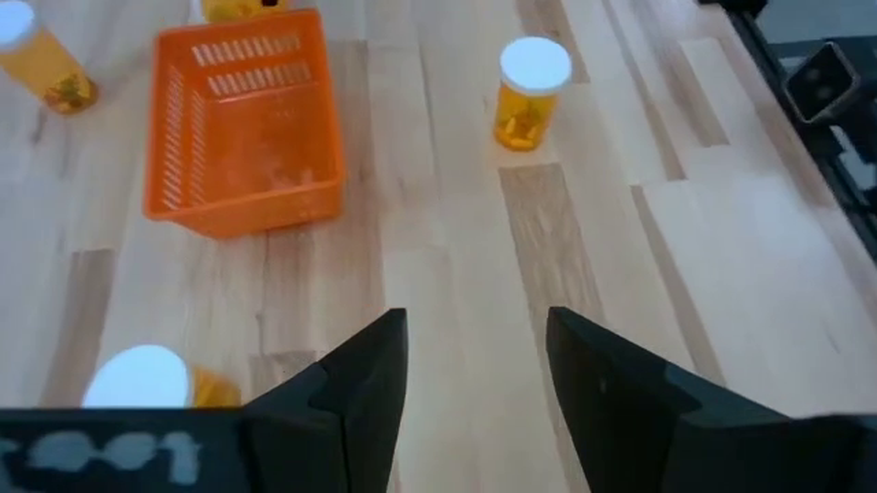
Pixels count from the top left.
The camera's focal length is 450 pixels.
> Ignore everything else; how wide is the white cap @ <535, 60>?
a. 2.5 cm
b. 7.8 cm
c. 13.9 cm
d. 4.4 cm
d. 4.4 cm
> Find the distance between the white cap @ <535, 60> and the orange basket @ <244, 166>.
a. 21.4 cm
b. 33.7 cm
a. 21.4 cm
> Compute the depth of the orange basket @ <244, 166> in camera coordinates.
a. 6.5 cm
b. 18.8 cm
c. 11.1 cm
d. 32.0 cm
d. 32.0 cm
